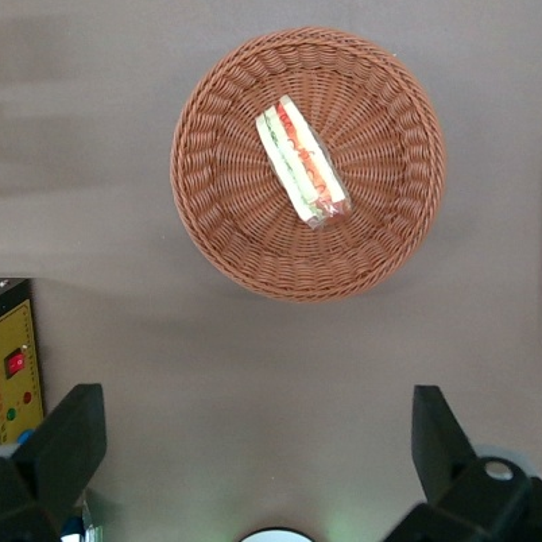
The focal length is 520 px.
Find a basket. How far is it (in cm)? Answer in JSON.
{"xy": [366, 104], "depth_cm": 58.3}
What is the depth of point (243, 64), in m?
0.544
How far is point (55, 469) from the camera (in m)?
0.118
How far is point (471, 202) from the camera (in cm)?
62.0
